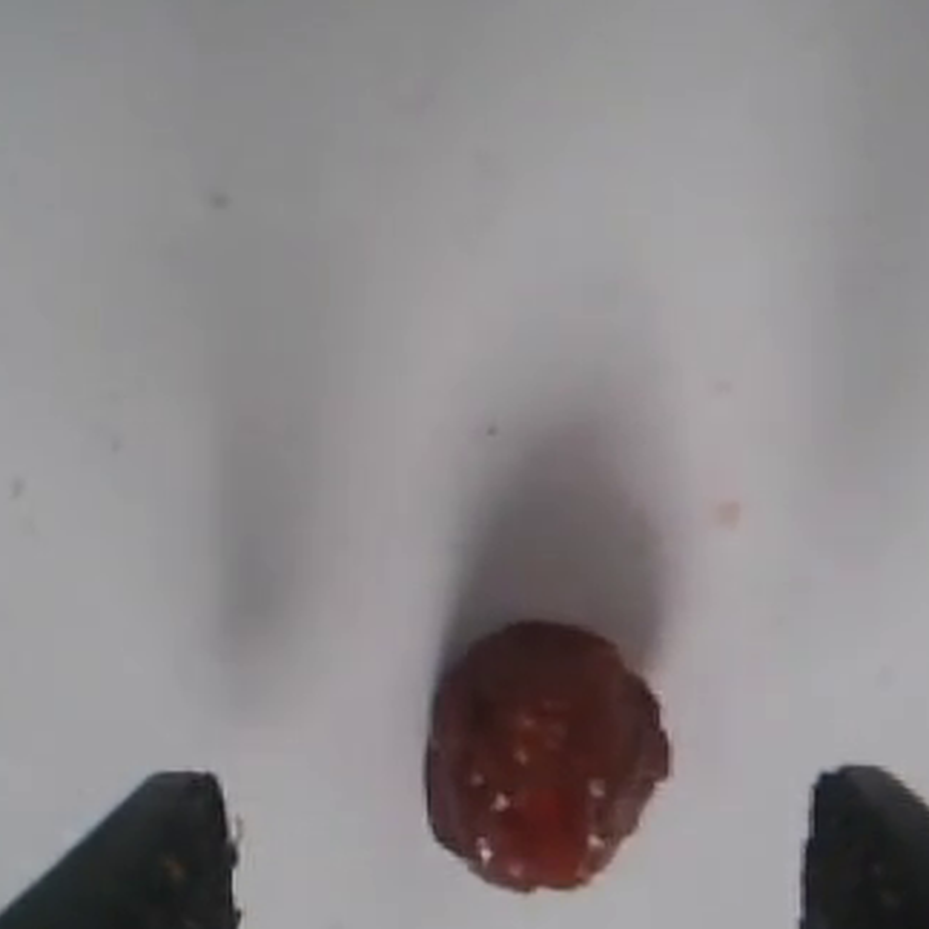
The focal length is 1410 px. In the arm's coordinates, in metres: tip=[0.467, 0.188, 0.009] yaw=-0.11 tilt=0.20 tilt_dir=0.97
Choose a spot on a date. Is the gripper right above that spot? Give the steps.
Date: pixel (543, 752)
Where the gripper would land: (521, 857)
Error right in the picture: about 0.001 m
Error up in the picture: about 0.009 m
Picture right, in the arm's axes = (cos(yaw), sin(yaw)) = (cos(-0.11), sin(-0.11)) = (0.994, -0.110)
Picture up, in the arm's axes = (-sin(yaw), cos(yaw)) = (0.110, 0.994)
Move = error right * picture right + error up * picture up = 0.001 * (0.994, -0.110) + 0.009 * (0.110, 0.994) = (0.002, 0.009) m
Goal = tip + move = (0.467, 0.188) + (0.002, 0.009) = (0.469, 0.197) m
Length of the move = sqrt(0.002^2 + 0.009^2) = 0.009 m
Lined up (within 0.02 m)? 0.009 < 0.02, so yes
